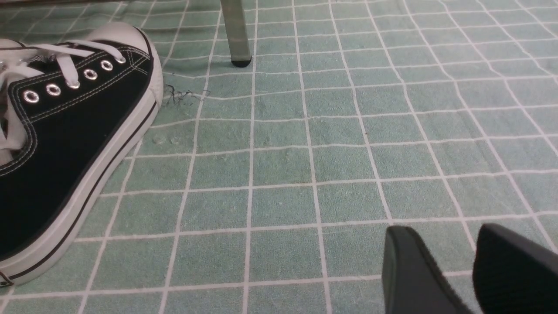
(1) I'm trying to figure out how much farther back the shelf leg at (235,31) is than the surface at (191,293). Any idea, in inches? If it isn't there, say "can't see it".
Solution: 7.1 inches.
